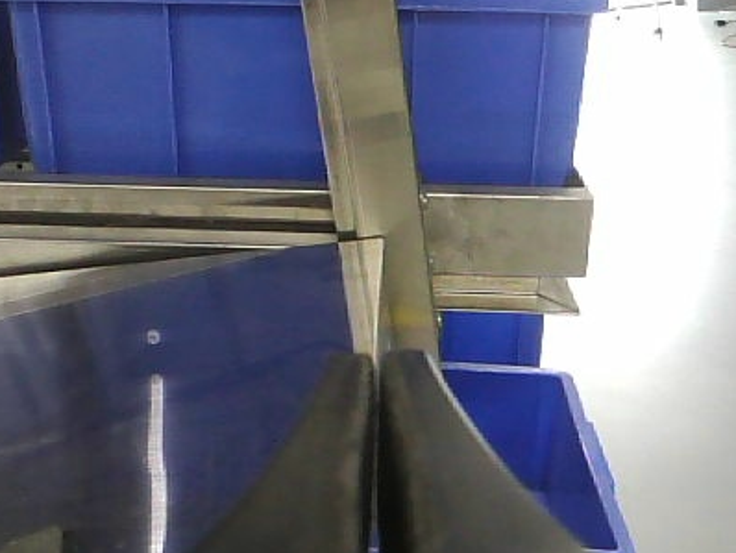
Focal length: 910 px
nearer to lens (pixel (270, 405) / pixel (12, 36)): pixel (270, 405)
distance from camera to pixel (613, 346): 80.2 inches
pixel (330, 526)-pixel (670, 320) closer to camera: pixel (330, 526)
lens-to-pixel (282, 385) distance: 19.8 inches
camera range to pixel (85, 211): 28.8 inches
